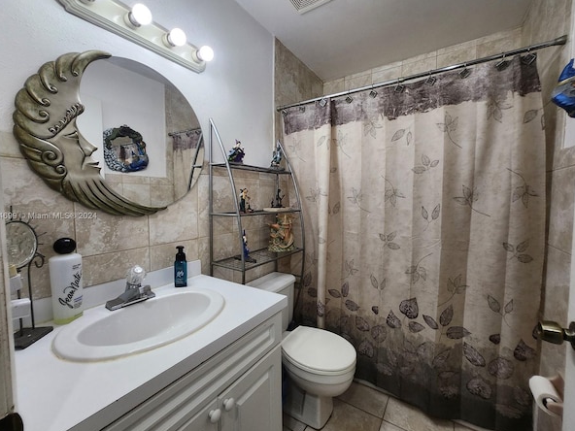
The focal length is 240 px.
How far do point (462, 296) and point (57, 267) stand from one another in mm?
1804

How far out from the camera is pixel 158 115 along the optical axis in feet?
3.65

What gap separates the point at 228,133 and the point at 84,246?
917mm

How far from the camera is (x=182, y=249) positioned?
1135 mm

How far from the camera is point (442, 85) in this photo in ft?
4.29

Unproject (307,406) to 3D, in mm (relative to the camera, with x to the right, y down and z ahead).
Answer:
(111, 1069, 1361)

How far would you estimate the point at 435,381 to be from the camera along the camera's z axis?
1382mm

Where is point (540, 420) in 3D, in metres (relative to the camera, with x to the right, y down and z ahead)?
(1.16, 0.94, 1.13)

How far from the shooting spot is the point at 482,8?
1517 millimetres

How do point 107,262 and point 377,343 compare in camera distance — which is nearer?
point 107,262

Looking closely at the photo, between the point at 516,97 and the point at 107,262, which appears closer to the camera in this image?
the point at 107,262

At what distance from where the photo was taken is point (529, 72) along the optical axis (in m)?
1.16

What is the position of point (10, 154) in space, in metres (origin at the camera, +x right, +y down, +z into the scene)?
(-0.85, -0.19, 0.73)

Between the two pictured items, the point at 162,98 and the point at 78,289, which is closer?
the point at 78,289

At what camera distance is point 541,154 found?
45.0 inches

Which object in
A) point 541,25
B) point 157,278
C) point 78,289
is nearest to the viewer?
point 78,289

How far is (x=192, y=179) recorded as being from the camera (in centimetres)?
127

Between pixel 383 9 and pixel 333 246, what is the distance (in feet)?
4.99

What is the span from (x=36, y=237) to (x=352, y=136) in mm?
1572

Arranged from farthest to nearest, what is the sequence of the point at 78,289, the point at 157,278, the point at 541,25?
the point at 541,25, the point at 157,278, the point at 78,289

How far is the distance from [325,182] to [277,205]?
37cm

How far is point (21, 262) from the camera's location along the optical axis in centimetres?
73

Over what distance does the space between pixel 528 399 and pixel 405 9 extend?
2.28 meters
